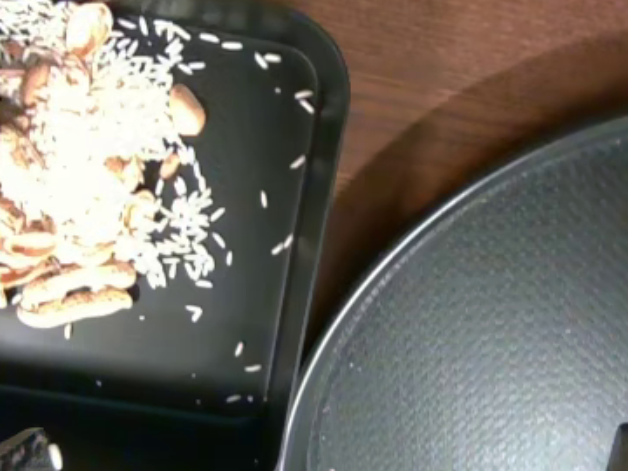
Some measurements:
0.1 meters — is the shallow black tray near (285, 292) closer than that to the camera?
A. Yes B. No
B.

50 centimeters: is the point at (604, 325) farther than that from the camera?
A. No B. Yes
A.

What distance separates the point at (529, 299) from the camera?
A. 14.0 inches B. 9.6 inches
B.

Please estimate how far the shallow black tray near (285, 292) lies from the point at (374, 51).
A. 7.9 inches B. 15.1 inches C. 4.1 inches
C.

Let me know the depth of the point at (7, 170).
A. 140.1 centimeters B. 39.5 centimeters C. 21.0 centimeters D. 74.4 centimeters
C.

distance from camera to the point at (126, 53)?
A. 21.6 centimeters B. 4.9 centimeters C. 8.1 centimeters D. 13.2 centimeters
A.

